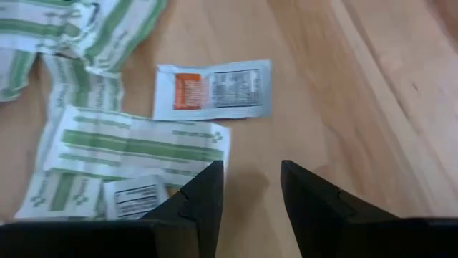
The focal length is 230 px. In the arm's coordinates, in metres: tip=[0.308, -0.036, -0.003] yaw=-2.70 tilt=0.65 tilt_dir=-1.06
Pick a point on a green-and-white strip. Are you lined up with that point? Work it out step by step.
Green-and-white strip: pixel (18, 59)
Going straight down, the gripper lands at: (255, 170)
Gap right in the image ≈ -0.134 m
Gap up in the image ≈ 0.061 m
Image right, in the arm's axes = (cos(yaw), sin(yaw)) = (cos(-2.70), sin(-2.70)) = (-0.904, -0.427)
Image up, in the arm's axes = (-sin(yaw), cos(yaw)) = (0.427, -0.904)
Move = gap right × image right + gap up × image up = -0.134 × (-0.904, -0.427) + 0.061 × (0.427, -0.904) = (0.147, 0.002) m
New position = tip + move = (0.308, -0.036) + (0.147, 0.002) = (0.455, -0.034) m
Length of the move = √(0.147² + 0.002²) = 0.147 m
Lined up (within 0.02 m)? 0.147 ≥ 0.02, so no
